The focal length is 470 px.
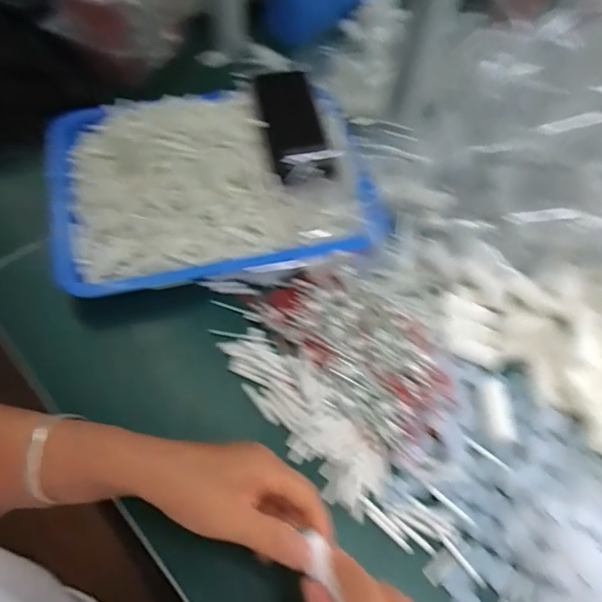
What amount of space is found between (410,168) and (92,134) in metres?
0.351

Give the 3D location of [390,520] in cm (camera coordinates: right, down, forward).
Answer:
(6.9, 17.0, 36.2)

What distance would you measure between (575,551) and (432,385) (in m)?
0.151

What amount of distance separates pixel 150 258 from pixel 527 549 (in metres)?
0.400

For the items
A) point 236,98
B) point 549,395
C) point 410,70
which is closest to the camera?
point 549,395

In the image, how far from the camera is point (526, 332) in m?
0.435

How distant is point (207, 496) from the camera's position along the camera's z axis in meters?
0.288

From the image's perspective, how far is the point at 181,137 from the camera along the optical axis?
48.8 centimetres

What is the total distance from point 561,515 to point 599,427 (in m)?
0.082

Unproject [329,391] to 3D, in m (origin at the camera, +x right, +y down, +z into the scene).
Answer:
(0.024, 0.078, 0.406)

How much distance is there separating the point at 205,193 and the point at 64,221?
14.1 cm

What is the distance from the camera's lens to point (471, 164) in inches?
18.96

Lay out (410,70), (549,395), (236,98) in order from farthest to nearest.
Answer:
(236,98) > (410,70) > (549,395)

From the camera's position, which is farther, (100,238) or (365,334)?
(100,238)

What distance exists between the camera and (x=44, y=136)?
53.7 cm

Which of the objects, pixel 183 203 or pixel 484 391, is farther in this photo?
pixel 183 203

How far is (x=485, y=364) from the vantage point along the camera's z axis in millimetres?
429

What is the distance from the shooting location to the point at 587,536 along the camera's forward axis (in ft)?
1.109

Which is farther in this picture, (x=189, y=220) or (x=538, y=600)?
(x=189, y=220)

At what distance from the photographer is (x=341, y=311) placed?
42.6 cm

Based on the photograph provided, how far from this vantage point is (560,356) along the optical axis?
0.415 metres

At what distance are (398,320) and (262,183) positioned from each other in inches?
7.89

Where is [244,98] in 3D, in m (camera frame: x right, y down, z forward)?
(-0.062, -0.221, 0.512)
